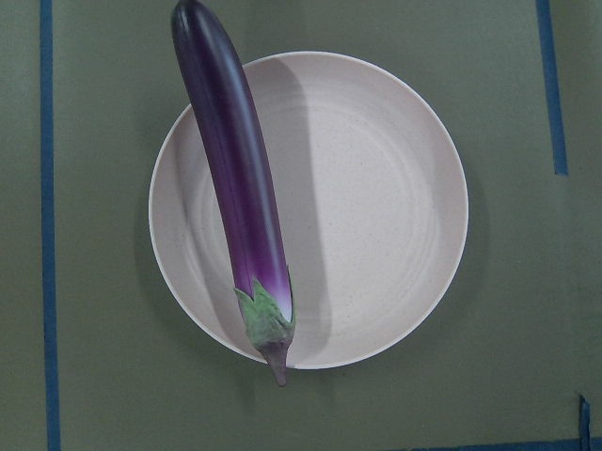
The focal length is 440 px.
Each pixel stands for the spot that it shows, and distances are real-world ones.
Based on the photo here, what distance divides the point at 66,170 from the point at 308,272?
207 millimetres

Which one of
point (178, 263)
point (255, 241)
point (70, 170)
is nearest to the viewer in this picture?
point (255, 241)

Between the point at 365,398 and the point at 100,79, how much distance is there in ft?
1.072

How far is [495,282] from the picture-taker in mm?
336

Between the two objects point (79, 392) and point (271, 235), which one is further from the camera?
point (79, 392)

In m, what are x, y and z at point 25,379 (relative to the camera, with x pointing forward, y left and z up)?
(0.336, 0.213, -0.117)

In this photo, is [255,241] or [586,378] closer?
[255,241]

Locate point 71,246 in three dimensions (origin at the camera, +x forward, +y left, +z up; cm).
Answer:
(34.2, 18.0, -1.5)

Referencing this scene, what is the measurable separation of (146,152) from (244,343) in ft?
0.551

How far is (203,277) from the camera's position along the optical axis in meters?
0.328

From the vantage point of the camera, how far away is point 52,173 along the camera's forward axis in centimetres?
34.6

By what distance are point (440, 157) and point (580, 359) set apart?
0.617ft

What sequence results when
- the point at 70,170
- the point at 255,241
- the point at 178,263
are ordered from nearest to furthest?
the point at 255,241, the point at 178,263, the point at 70,170

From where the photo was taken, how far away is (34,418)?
1.095 feet

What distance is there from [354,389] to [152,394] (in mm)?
154

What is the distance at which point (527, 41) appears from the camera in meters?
0.350

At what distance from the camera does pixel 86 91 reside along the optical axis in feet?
1.150

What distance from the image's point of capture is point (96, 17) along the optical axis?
0.355 meters

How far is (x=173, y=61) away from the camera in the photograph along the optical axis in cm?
35.1

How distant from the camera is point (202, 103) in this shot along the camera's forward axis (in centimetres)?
28.7

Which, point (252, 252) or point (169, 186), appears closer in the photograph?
point (252, 252)

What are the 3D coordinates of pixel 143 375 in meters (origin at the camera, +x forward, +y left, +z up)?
(0.335, 0.121, -0.113)

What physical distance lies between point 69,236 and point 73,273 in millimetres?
30
